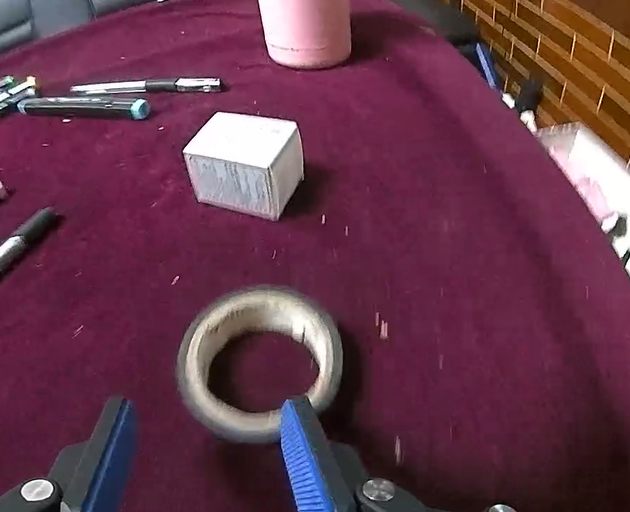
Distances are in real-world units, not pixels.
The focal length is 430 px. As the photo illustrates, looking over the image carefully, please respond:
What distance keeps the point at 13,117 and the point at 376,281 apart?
35.6 centimetres

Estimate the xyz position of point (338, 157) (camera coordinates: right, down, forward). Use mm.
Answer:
(15, -55, 241)

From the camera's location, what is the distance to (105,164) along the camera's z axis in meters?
0.251

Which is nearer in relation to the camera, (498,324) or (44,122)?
(498,324)

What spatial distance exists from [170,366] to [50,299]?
0.079 m

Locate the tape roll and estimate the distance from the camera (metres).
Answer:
[260,363], 0.162 metres

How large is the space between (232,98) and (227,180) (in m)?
0.116

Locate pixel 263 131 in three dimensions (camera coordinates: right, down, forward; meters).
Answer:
(-0.023, -0.060, 0.202)

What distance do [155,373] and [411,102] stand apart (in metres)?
0.231

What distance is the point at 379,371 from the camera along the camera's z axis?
6.31 inches

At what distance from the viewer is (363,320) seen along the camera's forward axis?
174mm

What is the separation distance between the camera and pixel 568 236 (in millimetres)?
199

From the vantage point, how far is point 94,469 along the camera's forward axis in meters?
0.072

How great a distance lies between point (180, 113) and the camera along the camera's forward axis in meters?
0.282

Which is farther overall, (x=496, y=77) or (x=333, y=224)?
(x=496, y=77)

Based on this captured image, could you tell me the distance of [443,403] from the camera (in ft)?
0.494

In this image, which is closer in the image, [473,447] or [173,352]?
[473,447]

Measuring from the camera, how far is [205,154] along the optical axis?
19.6 centimetres
